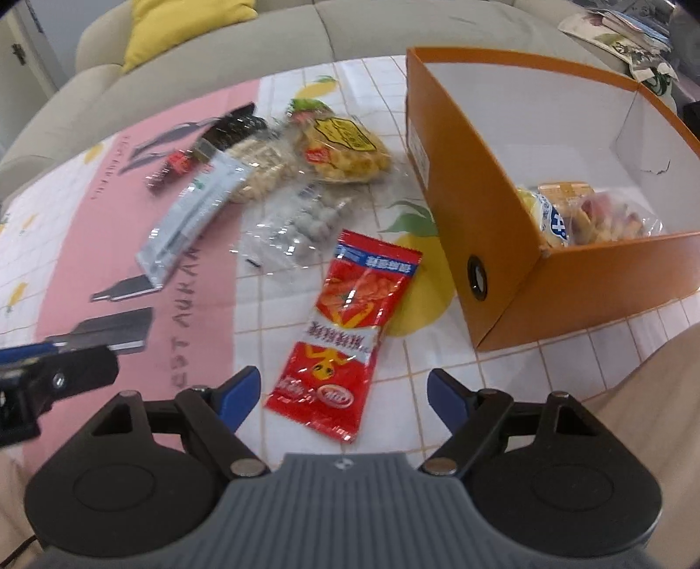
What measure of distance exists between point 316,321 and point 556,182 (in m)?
0.255

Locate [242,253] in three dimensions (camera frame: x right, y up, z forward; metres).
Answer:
(-0.089, 0.036, 0.271)

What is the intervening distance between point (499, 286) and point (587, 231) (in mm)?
121

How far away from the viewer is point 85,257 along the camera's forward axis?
0.305 meters

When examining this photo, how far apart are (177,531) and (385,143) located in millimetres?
349

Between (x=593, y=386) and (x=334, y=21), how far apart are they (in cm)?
85.9

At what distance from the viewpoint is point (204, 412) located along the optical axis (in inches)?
3.04

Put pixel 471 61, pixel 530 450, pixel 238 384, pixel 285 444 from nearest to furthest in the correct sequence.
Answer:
pixel 530 450
pixel 238 384
pixel 285 444
pixel 471 61

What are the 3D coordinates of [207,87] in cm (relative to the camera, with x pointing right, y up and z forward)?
(-25.6, 38.3, 47.7)

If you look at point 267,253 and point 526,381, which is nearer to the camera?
point 526,381

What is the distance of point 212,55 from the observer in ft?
1.791

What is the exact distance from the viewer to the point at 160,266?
267 mm

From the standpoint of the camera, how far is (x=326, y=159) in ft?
0.836

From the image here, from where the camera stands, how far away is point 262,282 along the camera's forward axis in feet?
0.835

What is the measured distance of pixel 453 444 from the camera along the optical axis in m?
0.065

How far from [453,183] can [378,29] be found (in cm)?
58.6

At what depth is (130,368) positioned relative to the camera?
0.229 meters

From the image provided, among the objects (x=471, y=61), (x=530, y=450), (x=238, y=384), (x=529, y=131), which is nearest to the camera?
(x=530, y=450)

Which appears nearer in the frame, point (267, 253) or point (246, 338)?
point (246, 338)

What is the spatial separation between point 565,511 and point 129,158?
0.569m

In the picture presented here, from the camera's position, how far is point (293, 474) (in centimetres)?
5.3

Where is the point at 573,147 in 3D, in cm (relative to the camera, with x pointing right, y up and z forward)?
(27.5, 17.8, 29.5)
